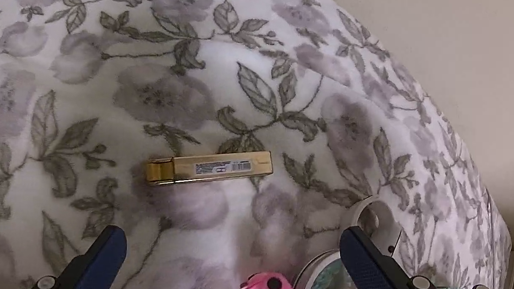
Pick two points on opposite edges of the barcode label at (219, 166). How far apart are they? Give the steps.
True size: about 3.6 cm
Edge pixels: (195, 169), (251, 164)
Size in the image = sqrt((251 - 195)^2 + (169 - 164)^2) = 56 px
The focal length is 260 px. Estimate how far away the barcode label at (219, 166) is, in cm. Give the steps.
Distance from the camera = focal length * true size / size in the image = 260 * 3.6 / 56 = 16.7 cm
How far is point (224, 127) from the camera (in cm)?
19.4
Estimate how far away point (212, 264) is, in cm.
15.9
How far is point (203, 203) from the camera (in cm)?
17.1
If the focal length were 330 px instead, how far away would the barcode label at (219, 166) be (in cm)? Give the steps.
Distance from the camera = focal length * true size / size in the image = 330 * 3.6 / 56 = 21.2 cm
